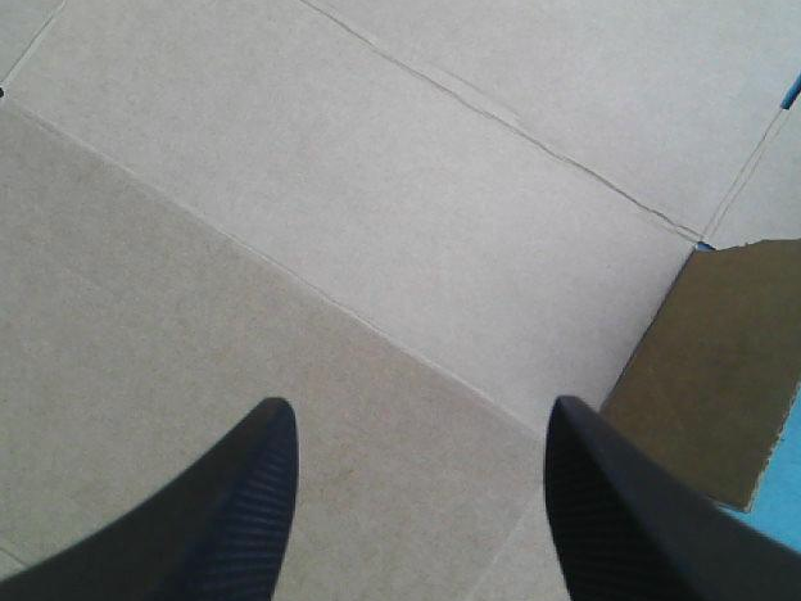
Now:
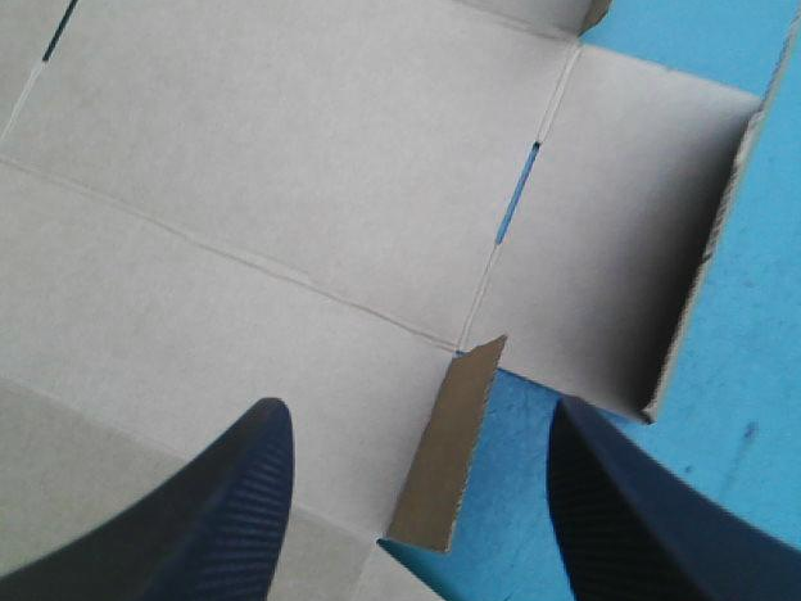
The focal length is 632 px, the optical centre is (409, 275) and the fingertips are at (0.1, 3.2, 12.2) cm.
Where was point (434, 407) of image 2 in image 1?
[660, 308]
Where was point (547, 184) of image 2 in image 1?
out of view
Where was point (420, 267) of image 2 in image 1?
[668, 125]
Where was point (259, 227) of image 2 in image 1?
[461, 41]
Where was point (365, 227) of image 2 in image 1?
[602, 60]
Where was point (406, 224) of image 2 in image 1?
[660, 62]
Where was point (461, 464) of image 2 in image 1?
[774, 398]
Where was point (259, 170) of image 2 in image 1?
out of view
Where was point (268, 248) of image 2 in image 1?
[469, 70]
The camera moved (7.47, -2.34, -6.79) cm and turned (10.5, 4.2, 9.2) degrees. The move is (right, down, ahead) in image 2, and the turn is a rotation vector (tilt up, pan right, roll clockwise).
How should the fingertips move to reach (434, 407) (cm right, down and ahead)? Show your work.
Same point in image 1: (660, 308)
Lens distortion: small
Without the rotation = (660, 308) rotated by (-10.5, -4.2, -9.2) degrees = (624, 386)
Shift in x = 624 - 434 = 190 px
Pixels from centre = 624 - 409 = 215 px
Depth = (focal length · move right - pixels from centre · move ahead) / shift = (632 · 7.47 - 215 · (-6.79)) / 190 = (4721.04 - (-1459.85)) / 190 = 6180.89 / 190 = 32.5 cm
Right of the camera = (x - centre x) · depth / focal length = (434 - 409) · 32.5 / 632 = 1.3 cm
Down from the camera = (y - centre y) · depth / focal length = (407 - 275) · 32.5 / 632 = 6.8 cm
Offset = (right, down, depth) - fingertips = (1.3, 6.8, 32.5) - (0.1, 3.2, 12.2) = (1.2, 3.6, 20.3) cm
Would the fingertips close on that exact spot? no
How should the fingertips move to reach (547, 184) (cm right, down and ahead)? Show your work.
Same point in image 1: out of view, so can't triangulate
Estimated depth ≈ 35.3 cm
Right of the camera = (x - centre x) · depth / focal length = (547 - 409) · 35.3 / 632 = 7.7 cm
Down from the camera = (y - centre y) · depth / focal length = (184 - 275) · 35.3 / 632 = -5.1 cm
Offset = (right, down, depth) - fingertips = (7.7, -5.1, 35.3) - (0.1, 3.2, 12.2) = (7.6, -8.3, 23.1) cm
Would the fingertips close on that exact spot? no
